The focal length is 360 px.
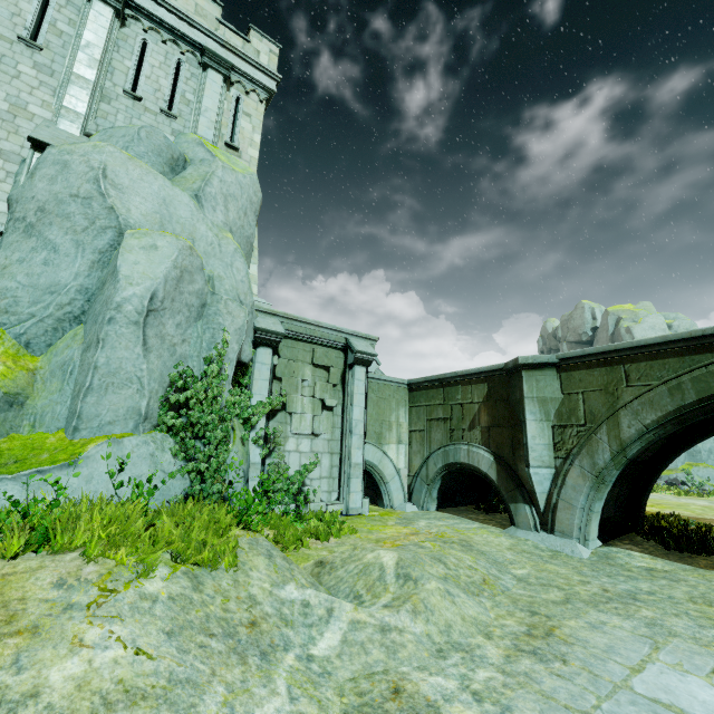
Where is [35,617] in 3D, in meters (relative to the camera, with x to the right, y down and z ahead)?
(-2.62, 2.12, 2.90)

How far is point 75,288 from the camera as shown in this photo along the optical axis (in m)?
7.26

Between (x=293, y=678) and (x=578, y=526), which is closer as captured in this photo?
(x=293, y=678)

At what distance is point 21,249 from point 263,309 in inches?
212

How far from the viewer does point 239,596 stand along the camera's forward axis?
13.8 ft

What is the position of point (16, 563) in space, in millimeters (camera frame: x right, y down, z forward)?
(-3220, 1955, 3373)

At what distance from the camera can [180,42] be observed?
11555 mm

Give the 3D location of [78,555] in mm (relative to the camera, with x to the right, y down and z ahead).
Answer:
(-2726, 1939, 3496)

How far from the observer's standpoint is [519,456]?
34.0 ft

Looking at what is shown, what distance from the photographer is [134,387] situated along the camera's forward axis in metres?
6.47

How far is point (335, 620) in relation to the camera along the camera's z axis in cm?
438

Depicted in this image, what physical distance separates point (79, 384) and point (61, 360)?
2.82ft

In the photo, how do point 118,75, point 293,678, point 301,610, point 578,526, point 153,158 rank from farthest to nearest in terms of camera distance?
1. point 118,75
2. point 153,158
3. point 578,526
4. point 301,610
5. point 293,678

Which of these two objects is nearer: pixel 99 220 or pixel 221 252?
pixel 99 220

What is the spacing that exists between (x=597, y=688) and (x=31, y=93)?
15434mm

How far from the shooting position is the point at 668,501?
60.4ft

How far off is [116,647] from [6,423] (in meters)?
5.22

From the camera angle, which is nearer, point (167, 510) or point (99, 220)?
point (167, 510)

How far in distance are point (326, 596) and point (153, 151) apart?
10913 millimetres

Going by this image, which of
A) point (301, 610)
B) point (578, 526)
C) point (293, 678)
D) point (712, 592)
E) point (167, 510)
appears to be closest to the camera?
point (293, 678)

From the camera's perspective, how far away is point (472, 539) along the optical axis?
9.19m

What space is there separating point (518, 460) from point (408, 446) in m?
4.50

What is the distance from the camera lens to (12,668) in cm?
249
